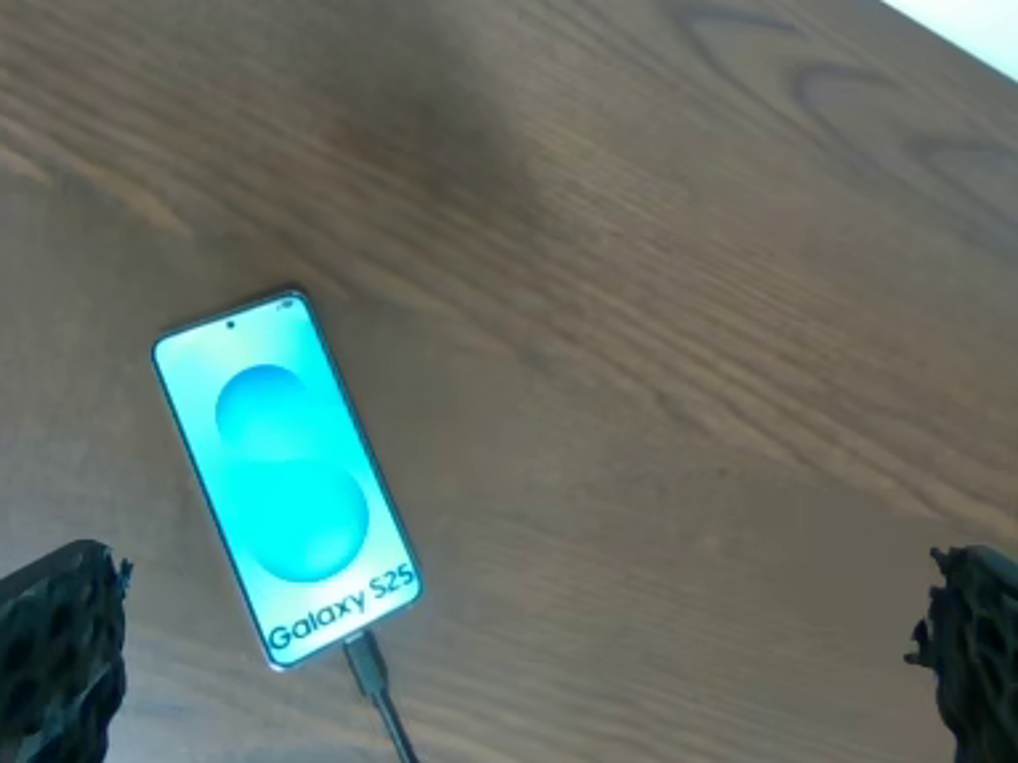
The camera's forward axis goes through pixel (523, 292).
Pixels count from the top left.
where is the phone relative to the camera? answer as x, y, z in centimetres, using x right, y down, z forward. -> (-10.7, 6.2, 36.4)
